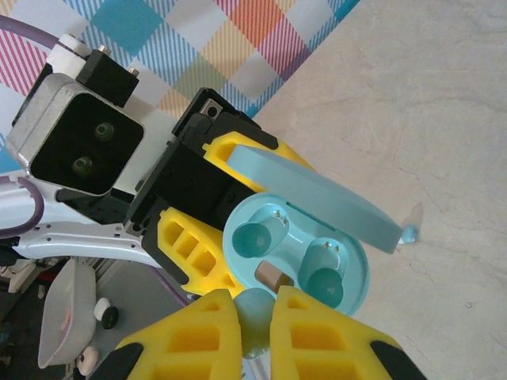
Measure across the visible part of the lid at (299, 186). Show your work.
Actual size ≈ 5.3 cm
Edges: (233, 151), (398, 240)
Size in pixels = sqrt((398 - 233)^2 + (240 - 151)^2) = 187 px
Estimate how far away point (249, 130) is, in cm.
14.5
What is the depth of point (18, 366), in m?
2.52
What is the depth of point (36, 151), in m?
0.12
